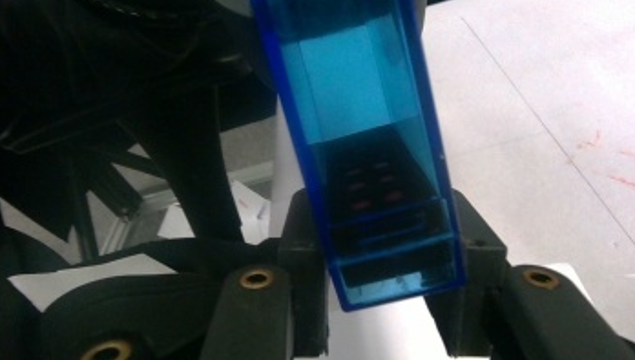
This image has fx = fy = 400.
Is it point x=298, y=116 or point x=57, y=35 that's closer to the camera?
Of point x=298, y=116 and point x=57, y=35, the lower depth value goes to point x=298, y=116.
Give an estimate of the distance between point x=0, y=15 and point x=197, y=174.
Point x=0, y=15 and point x=197, y=174 sit about 202 millimetres from each other.
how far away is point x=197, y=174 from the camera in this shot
In camera coordinates, point x=197, y=174 has a depth of 435 millimetres.
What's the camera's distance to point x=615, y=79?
The camera is separated from point x=615, y=79 by 273 millimetres.
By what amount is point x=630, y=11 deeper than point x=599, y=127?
Point x=630, y=11 is farther from the camera than point x=599, y=127 by 77 millimetres.
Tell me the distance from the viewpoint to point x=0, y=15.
Point x=0, y=15 has a depth from the camera of 292 millimetres.
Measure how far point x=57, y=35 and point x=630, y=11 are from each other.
A string stretched from point x=57, y=35 to point x=630, y=11 would measure 454 millimetres.
